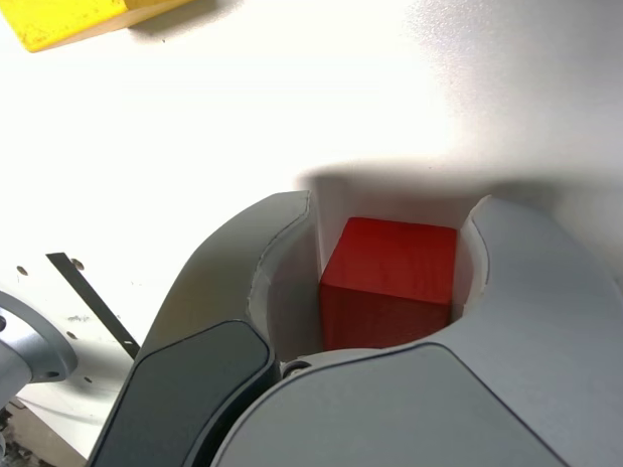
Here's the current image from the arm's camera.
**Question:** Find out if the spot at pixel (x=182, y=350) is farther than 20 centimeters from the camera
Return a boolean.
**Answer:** false

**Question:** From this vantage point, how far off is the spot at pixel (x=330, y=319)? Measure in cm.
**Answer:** 12.4 centimeters

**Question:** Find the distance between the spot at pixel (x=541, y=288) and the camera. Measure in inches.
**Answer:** 2.8 inches

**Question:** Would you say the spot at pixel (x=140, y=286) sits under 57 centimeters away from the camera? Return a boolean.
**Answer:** true

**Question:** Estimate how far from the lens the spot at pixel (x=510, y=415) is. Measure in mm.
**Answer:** 52 millimeters

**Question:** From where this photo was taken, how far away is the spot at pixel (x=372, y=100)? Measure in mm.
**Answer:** 124 millimeters

